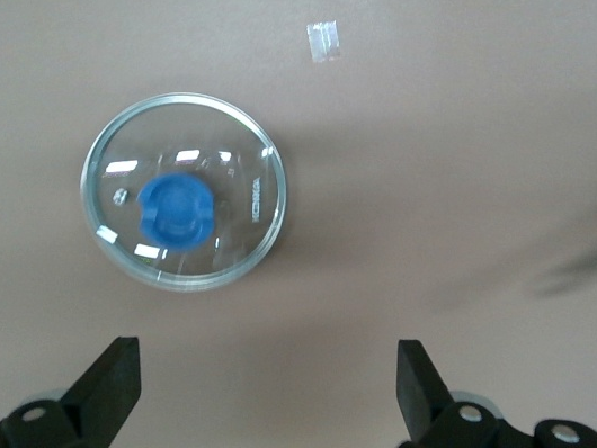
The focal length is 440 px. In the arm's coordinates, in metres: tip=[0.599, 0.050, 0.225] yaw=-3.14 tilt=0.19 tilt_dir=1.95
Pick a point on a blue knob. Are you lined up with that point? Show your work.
Blue knob: pixel (176, 200)
Going straight down, the gripper lands at: (268, 186)
Offset right in the image ≈ -0.072 m
Offset up in the image ≈ 0.002 m
Image right, in the arm's axes = (cos(yaw), sin(yaw)) = (cos(-3.14), sin(-3.14)) = (-1.000, -0.002)
Image up, in the arm's axes = (-sin(yaw), cos(yaw)) = (0.002, -1.000)
Move = offset right · image right + offset up · image up = -0.072 · (-1.000, -0.002) + 0.002 · (0.002, -1.000) = (0.072, -0.002) m
New position = tip + move = (0.599, 0.050) + (0.072, -0.002) = (0.671, 0.048) m
Distance to move = √(0.072² + (-0.002)²) = 0.072 m
Lined up (within 0.02 m)? 0.072 ≥ 0.02, so no
